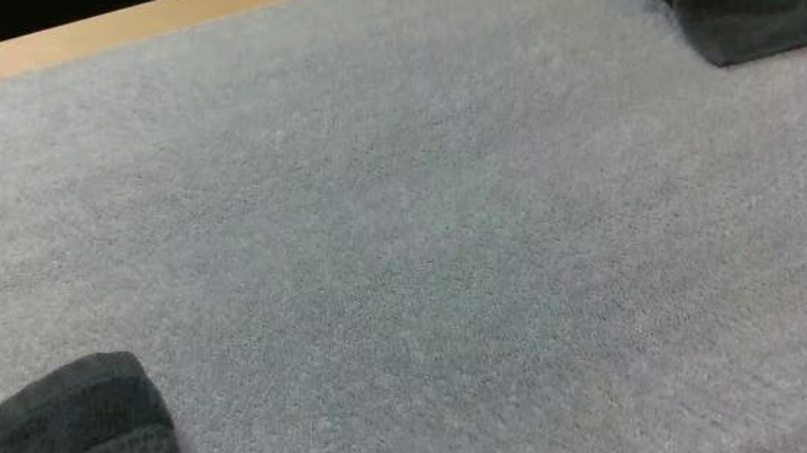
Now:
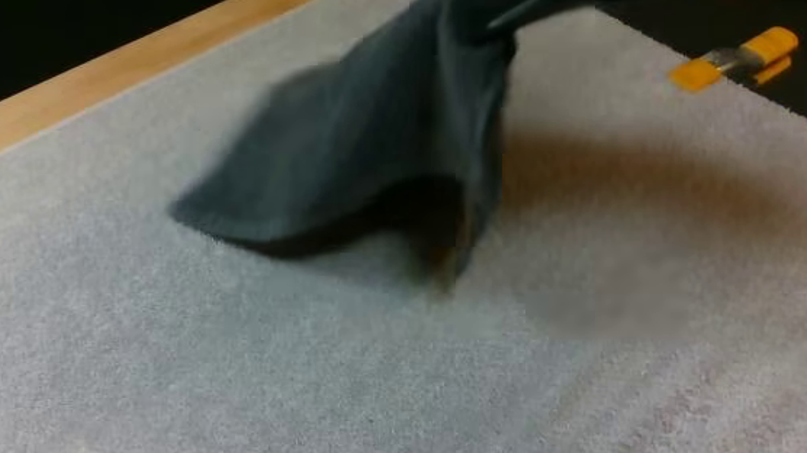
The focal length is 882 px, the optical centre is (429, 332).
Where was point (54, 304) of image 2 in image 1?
[400, 84]
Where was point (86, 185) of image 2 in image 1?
[446, 3]
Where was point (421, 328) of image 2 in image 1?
[746, 150]
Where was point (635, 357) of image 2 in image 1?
out of view
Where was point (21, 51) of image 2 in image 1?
out of view
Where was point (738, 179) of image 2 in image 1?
out of view
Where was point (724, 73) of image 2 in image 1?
out of view
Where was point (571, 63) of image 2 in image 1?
out of view
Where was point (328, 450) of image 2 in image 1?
[627, 230]
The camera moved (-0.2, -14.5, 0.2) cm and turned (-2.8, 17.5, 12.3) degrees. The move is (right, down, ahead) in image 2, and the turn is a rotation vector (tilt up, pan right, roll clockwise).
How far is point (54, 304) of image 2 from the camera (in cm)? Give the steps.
In image 1: (400, 84)
Lens distortion: small
With the camera's turn undone = (400, 84) rotated by (2.8, -17.5, -12.3) degrees = (54, 61)
Parallax in y = 61 − 304 = -243 px
Pixels from centre = 61 − 332 = -271 px
Depth = (focal length × move down − pixels from centre × move ahead) / parallax = (882 × (-14.5) − (-271) × 0.2) / (-243) = (-12789 − (-54.2)) / (-243) = -12734.8 / (-243) = 52.4 cm
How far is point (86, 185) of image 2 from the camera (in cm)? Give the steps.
In image 1: (446, 3)
Lens distortion: small
With the camera's turn undone = (446, 3) rotated by (2.8, -17.5, -12.3) degrees = (86, -32)
Parallax in y = -32 − 185 = -217 px
Pixels from centre = -32 − 332 = -364 px
Depth = (focal length × move down − pixels from centre × move ahead) / parallax = (882 × (-14.5) − (-364) × 0.2) / (-217) = (-12789 − (-72.8)) / (-217) = -12716.2 / (-217) = 58.6 cm
